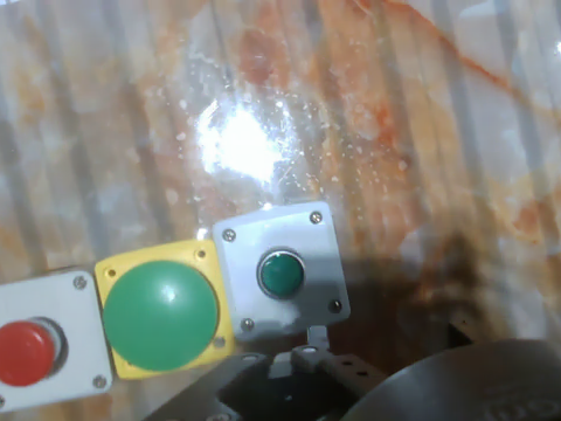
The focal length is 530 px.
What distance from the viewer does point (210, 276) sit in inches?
12.21

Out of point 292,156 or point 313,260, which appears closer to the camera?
point 313,260

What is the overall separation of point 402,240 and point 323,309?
0.105 m

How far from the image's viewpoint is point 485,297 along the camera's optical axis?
382 mm

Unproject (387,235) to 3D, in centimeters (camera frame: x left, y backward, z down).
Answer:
(-7.8, -38.0, 1.8)

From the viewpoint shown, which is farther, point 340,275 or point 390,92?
point 390,92

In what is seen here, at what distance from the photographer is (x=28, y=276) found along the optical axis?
1.227ft

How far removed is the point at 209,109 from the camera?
0.376 meters

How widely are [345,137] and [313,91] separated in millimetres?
40

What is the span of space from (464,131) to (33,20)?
0.313m

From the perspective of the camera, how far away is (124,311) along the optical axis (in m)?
0.290

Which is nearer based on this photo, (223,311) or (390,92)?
(223,311)

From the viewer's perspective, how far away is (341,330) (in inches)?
14.97

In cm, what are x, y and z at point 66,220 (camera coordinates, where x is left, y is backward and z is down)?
(14.9, -37.4, 0.7)

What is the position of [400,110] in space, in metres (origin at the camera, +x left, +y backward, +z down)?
(-0.087, -0.379, -0.072)

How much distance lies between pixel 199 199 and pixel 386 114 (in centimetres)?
14.7

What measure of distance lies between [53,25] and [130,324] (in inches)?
8.67

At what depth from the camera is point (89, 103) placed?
374 millimetres

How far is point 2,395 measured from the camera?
0.310 meters

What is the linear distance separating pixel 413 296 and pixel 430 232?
4.8 cm

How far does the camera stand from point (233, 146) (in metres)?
0.377
